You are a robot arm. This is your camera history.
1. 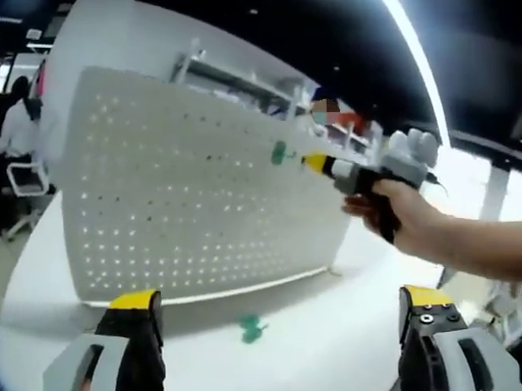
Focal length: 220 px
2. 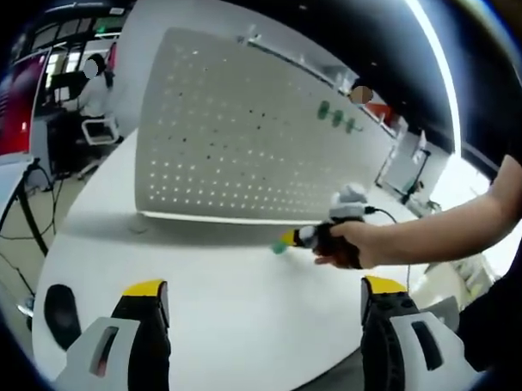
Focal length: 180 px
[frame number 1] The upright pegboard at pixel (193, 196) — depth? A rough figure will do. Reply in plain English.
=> I'd say 0.3 m.
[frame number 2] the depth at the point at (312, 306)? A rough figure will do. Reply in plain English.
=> It's about 0.3 m away.
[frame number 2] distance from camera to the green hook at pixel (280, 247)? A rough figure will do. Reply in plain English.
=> 0.4 m, roughly.
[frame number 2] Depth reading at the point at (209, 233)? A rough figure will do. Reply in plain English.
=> About 0.4 m from the camera.
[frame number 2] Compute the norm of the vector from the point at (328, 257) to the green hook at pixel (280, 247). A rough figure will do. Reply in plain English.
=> I get 0.1 m.
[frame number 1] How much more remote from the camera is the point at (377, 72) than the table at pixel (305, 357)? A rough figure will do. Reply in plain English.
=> It's 2.5 m deeper.
